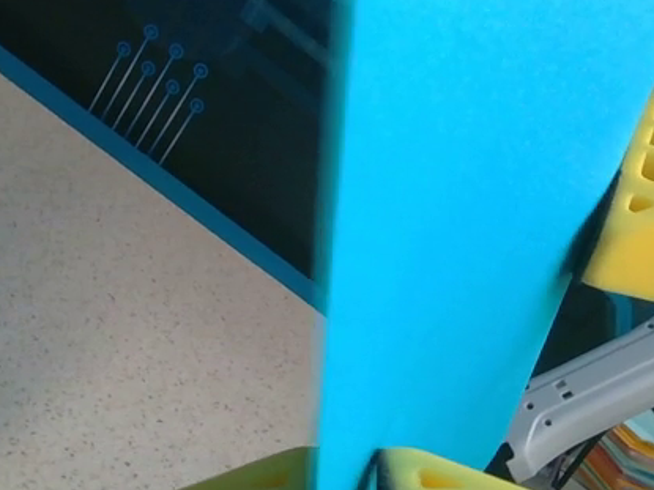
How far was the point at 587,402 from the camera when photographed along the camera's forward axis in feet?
1.44

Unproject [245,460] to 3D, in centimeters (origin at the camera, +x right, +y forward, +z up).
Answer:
(-6.9, 51.4, -18.1)

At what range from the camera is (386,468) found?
8.2cm

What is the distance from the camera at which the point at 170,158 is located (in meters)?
0.81

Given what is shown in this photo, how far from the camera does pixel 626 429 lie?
0.83 m

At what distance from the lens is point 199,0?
0.73 m

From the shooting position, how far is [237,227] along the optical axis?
818 millimetres

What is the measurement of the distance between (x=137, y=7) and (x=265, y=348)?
438 millimetres

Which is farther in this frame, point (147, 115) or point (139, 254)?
point (147, 115)

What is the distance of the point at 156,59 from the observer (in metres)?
0.76

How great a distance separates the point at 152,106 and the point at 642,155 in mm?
725

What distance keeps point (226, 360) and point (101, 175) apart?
0.26 metres

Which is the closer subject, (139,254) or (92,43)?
(139,254)

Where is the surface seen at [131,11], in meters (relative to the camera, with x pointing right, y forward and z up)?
(-0.235, 0.747, 0.281)

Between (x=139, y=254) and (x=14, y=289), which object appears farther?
(x=139, y=254)

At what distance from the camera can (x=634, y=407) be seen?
0.43 m

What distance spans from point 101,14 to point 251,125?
0.734ft
